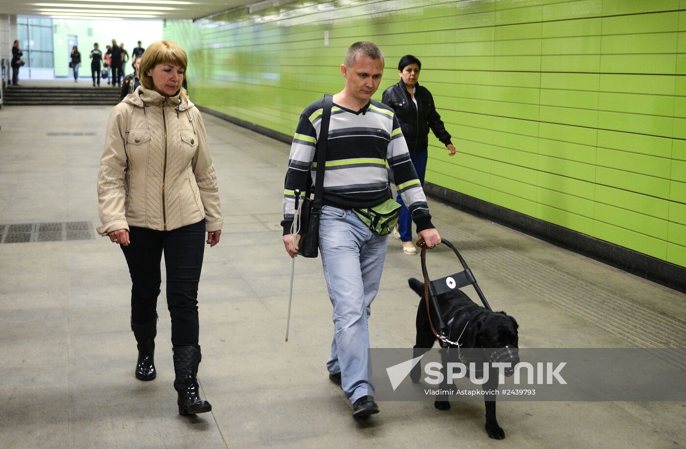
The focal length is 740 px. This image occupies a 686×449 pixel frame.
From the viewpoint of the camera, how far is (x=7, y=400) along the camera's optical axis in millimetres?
3658

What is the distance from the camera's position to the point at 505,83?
8.40 metres

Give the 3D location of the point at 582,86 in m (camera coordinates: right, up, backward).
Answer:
(2.27, 1.31, -7.07)

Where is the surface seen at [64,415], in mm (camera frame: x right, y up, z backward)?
(-1310, -899, -3508)

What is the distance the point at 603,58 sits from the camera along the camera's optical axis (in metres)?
6.76

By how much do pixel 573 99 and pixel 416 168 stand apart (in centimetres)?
168

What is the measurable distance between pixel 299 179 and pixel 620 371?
85.7 inches

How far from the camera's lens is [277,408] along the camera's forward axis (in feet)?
11.9

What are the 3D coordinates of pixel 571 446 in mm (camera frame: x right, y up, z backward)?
(1007, -981, -3287)

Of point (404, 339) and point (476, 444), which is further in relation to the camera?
point (404, 339)

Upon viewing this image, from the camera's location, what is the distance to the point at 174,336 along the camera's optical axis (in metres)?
3.52

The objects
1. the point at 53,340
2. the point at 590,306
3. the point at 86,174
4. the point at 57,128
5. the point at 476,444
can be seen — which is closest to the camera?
the point at 476,444

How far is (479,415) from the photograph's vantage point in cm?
358

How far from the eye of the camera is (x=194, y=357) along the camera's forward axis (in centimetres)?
353

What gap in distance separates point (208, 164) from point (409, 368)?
154 cm

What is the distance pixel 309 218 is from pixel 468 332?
0.89 m

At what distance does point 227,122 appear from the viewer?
22562mm

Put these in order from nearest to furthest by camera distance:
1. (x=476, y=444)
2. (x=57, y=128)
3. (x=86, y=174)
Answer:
(x=476, y=444)
(x=86, y=174)
(x=57, y=128)

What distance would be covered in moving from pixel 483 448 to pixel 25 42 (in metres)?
44.4

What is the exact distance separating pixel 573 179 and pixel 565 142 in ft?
1.28

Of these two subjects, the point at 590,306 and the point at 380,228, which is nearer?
the point at 380,228

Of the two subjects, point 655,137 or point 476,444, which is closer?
point 476,444

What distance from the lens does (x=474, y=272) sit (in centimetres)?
631
